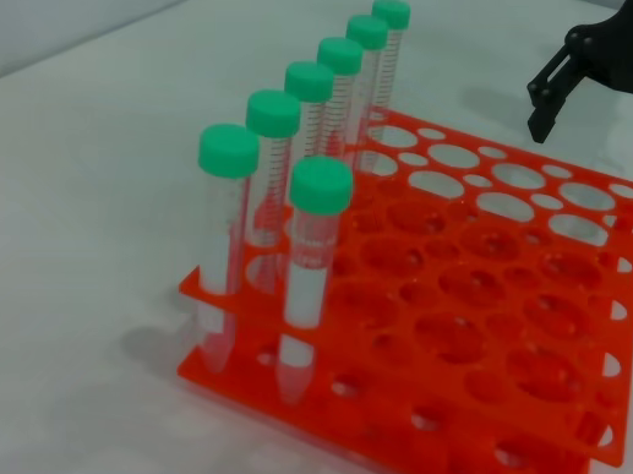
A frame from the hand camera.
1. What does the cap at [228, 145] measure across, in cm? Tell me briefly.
Approximately 1.9 cm.
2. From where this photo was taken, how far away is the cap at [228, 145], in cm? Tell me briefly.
It's 25.3 cm away.
